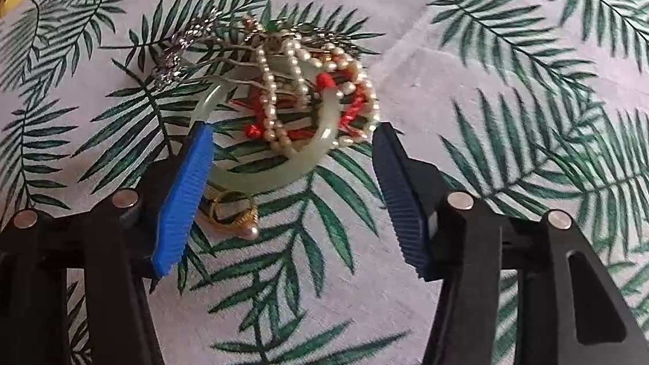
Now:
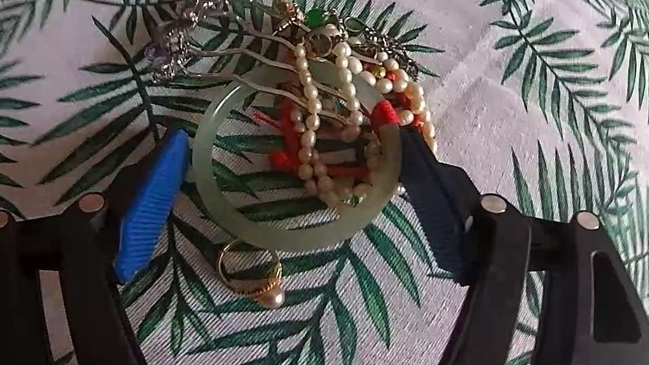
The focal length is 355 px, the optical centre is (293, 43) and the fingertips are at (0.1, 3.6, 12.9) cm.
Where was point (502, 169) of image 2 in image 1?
[443, 115]
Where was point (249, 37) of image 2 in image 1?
[228, 51]
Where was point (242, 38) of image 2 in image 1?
[223, 53]
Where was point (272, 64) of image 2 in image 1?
[242, 64]
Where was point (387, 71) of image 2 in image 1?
[332, 56]
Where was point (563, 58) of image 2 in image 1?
[504, 18]
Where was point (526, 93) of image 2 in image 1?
[465, 52]
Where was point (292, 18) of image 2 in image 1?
[254, 30]
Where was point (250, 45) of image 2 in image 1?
[230, 57]
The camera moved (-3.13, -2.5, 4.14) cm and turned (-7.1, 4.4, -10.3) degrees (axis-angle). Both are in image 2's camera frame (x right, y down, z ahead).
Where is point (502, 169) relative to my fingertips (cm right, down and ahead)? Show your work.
In image 1: (443, 115)
Lens distortion: too large to triangulate
Depth by eye ≈ 11.7 cm
Right of the camera ≈ 8.3 cm
Down from the camera ≈ 5.0 cm
From the fingertips = (right, down, depth) − fingertips = (8.3, 5.0, 11.7) − (0.1, 3.6, 12.9) = (8.2, 1.4, -1.2) cm
Between the fingers? no
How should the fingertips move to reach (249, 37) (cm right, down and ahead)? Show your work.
In image 1: (228, 51)
Lens distortion: small
With the camera's turn undone = (228, 51) rotated by (7.1, -4.4, 10.3) degrees = (203, -8)
Disparity in x = 203 − 249 = -46 px
Pixels from centre = 203 − 293 = -90 px
Depth = (focal length × move right − pixels from centre × move ahead) / disparity = (355 × (-3.13) − (-90) × 4.14) / (-46) = (-1111.15 − (-372.6)) / (-46) = -738.55 / (-46) = 16.1 cm
Right of the camera = (x − centre x) × depth / focal length = (249 − 293) × 16.1 / 355 = -2.0 cm
Down from the camera = (y − centre y) × depth / focal length = (37 − 43) × 16.1 / 355 = -0.3 cm
From the fingertips = (right, down, depth) − fingertips = (-2.0, -0.3, 16.1) − (0.1, 3.6, 12.9) = (-2.1, -3.9, 3.2) cm
Between the fingers? no
